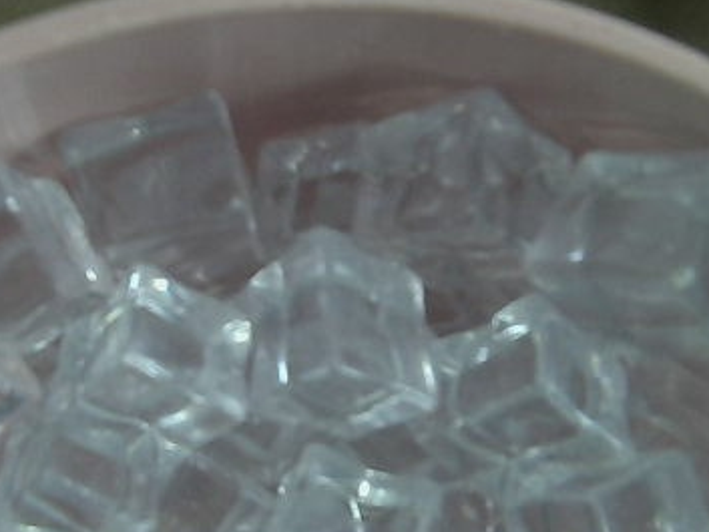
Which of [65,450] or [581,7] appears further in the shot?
[581,7]

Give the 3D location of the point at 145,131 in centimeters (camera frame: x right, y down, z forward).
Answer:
(-3.4, -2.2, 14.8)

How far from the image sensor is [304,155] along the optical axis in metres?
0.156

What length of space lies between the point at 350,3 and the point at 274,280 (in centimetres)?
5.1

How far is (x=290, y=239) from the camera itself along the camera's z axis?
6.16 inches

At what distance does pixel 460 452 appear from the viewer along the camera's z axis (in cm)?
15.6

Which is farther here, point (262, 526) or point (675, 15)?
point (675, 15)

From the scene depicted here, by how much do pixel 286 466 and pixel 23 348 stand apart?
47 millimetres

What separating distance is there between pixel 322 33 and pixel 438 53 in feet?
0.071

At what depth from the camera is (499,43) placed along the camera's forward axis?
172 millimetres

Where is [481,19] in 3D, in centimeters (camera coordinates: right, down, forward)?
(2.2, -4.4, 17.0)

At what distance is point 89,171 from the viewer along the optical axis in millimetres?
148

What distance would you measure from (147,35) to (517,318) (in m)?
0.079

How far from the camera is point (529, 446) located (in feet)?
0.515

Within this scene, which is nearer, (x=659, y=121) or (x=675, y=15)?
(x=659, y=121)

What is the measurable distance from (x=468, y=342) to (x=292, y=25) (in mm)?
62

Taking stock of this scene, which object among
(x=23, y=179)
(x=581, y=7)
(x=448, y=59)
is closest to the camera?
(x=23, y=179)

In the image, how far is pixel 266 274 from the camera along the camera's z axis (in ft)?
0.488

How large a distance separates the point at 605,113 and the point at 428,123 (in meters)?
0.041

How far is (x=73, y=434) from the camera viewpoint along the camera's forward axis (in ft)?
0.474

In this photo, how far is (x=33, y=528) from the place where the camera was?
0.144 m

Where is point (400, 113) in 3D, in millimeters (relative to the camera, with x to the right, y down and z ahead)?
(8, -27, 168)

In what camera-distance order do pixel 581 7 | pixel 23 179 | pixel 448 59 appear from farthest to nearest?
pixel 581 7, pixel 448 59, pixel 23 179
